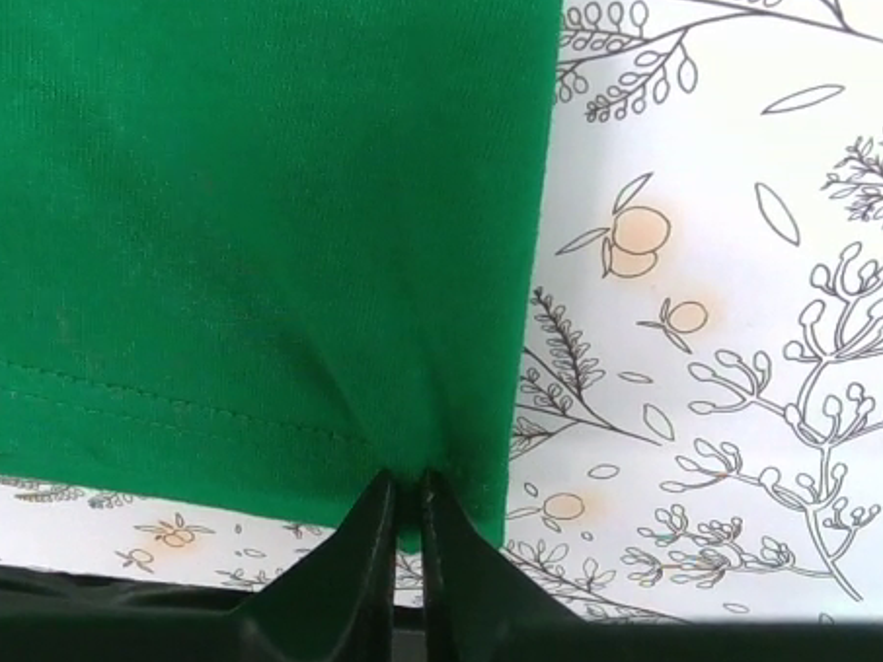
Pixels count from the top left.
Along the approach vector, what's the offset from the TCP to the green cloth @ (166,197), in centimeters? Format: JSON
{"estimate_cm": 2.5}

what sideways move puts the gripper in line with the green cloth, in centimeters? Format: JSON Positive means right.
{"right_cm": -4.0}

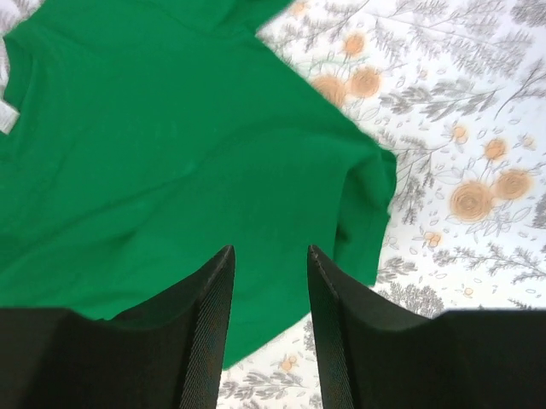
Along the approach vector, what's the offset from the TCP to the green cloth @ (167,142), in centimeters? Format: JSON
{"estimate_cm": 21.2}

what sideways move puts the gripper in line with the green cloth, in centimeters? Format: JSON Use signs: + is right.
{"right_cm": -11.6}

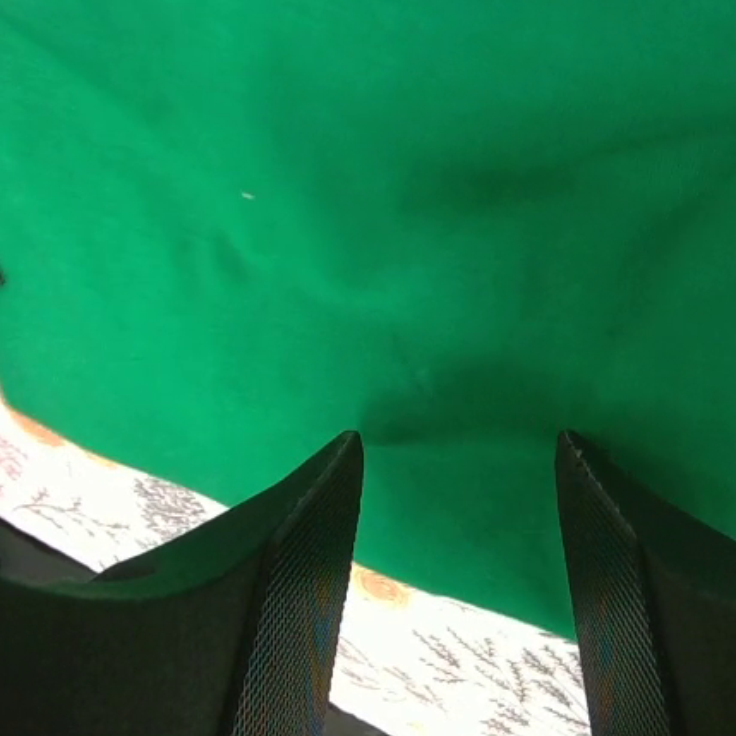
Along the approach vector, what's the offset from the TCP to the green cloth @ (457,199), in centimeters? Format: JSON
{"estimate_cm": 2.4}

